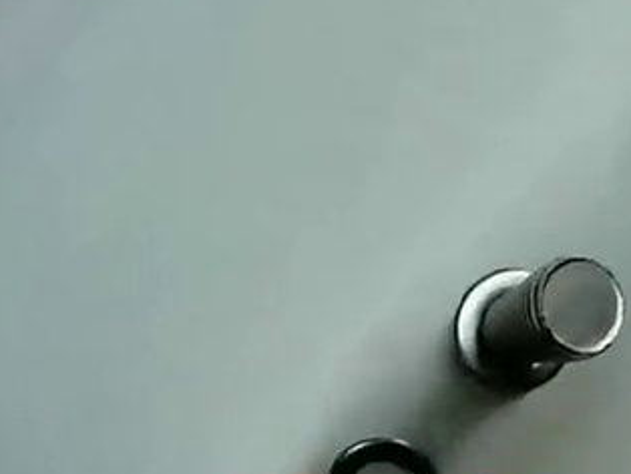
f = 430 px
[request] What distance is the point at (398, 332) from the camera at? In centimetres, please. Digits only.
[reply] 13
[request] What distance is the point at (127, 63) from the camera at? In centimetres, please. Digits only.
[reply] 21
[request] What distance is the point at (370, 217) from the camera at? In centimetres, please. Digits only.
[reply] 15
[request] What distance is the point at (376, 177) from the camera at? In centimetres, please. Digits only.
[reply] 15
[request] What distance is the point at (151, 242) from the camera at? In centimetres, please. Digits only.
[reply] 17
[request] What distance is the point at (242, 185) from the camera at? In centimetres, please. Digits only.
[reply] 16
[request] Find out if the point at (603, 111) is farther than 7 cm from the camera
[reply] yep
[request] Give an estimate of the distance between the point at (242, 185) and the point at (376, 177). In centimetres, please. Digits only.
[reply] 5
